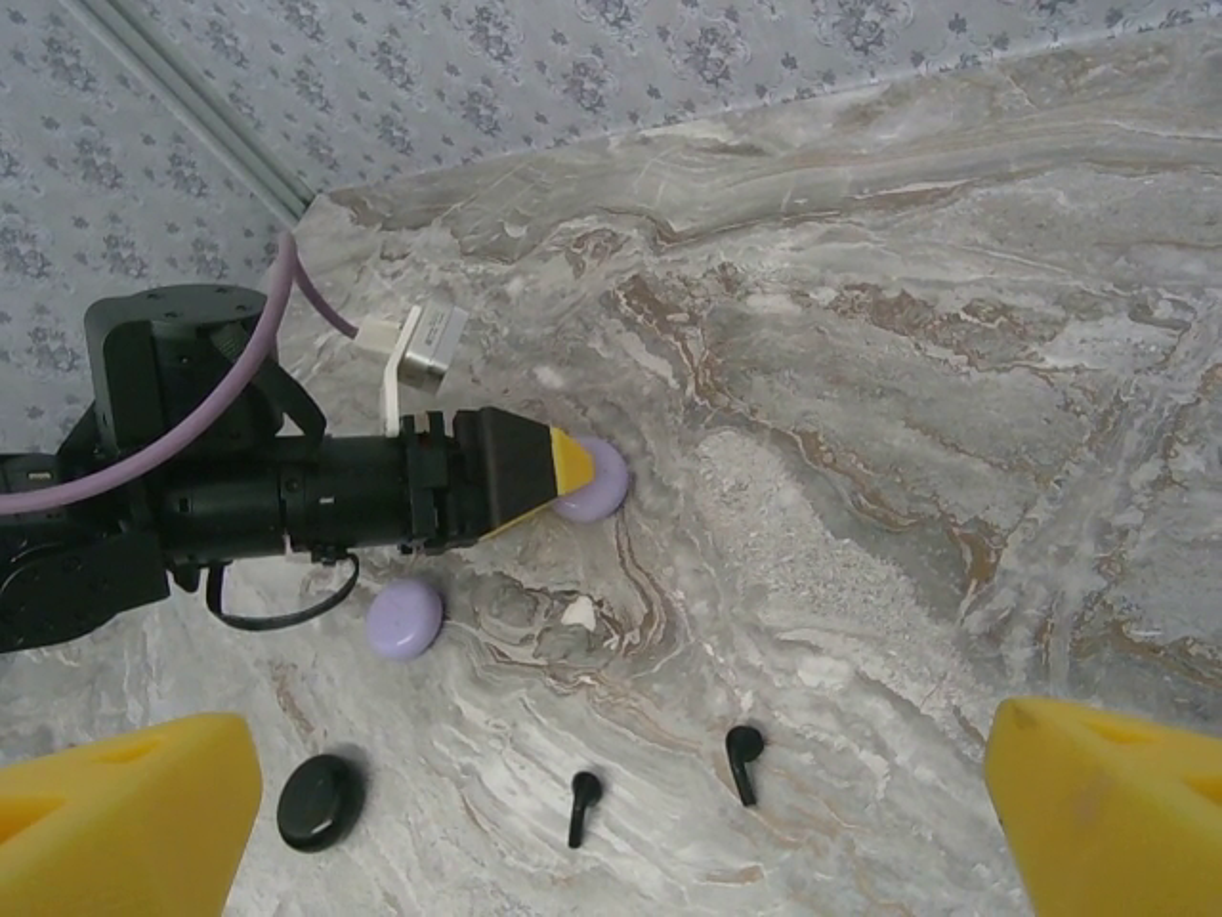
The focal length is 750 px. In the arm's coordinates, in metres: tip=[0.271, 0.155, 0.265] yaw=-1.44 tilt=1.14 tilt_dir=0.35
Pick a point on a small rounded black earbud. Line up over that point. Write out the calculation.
Small rounded black earbud: at (745, 744)
Spot straight below the gripper: below the image
Gap right in the image ≈ -0.053 m
Gap up in the image ≈ 0.068 m
Image right, in the arm's axes = (cos(yaw), sin(yaw)) = (cos(-1.44), sin(-1.44)) = (0.130, -0.991)
Image up, in the arm's axes = (-sin(yaw), cos(yaw)) = (0.991, 0.130)
Move = gap right × image right + gap up × image up = -0.053 × (0.130, -0.991) + 0.068 × (0.991, 0.130) = (0.060, 0.061) m
Target = tip + move = (0.271, 0.155) + (0.060, 0.061) = (0.331, 0.216) m
Distance to move = √(0.060² + 0.061²) = 0.086 m
Lined up before moving (within 0.02 m)? 0.086 ≥ 0.02, so no
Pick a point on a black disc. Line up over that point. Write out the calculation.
Black disc: at (325, 791)
Spot straight below the gripper: below the image
Gap right in the image ≈ -0.280 m
Gap up in the image ≈ 0.071 m
Image right, in the arm's axes = (cos(yaw), sin(yaw)) = (cos(-1.44), sin(-1.44)) = (0.130, -0.991)
Image up, in the arm's axes = (-sin(yaw), cos(yaw)) = (0.991, 0.130)
Move = gap right × image right + gap up × image up = -0.280 × (0.130, -0.991) + 0.071 × (0.991, 0.130) = (0.034, 0.287) m
Target = tip + move = (0.271, 0.155) + (0.034, 0.287) = (0.305, 0.442) m
Distance to move = √(0.034² + 0.287²) = 0.289 m
Lined up before moving (within 0.02 m)? 0.289 ≥ 0.02, so no
